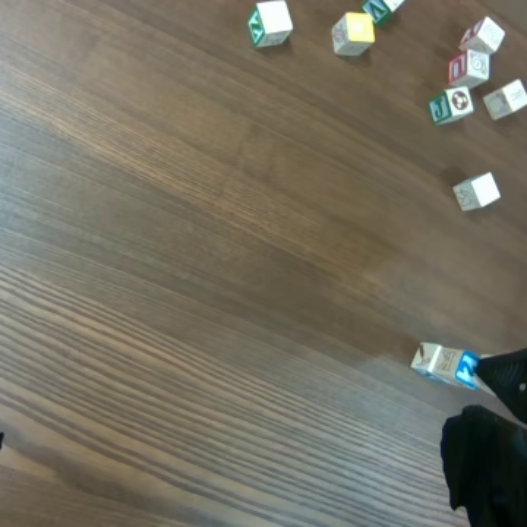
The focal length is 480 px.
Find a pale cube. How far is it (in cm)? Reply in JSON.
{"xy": [270, 22], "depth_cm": 45.3}
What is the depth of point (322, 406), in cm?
46.8
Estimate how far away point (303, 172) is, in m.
0.483
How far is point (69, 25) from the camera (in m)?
0.428
